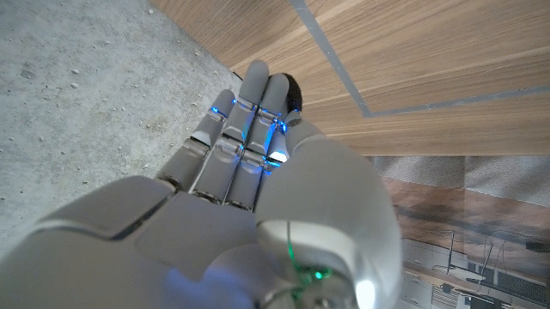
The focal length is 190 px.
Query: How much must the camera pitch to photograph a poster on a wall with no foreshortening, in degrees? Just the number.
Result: 16
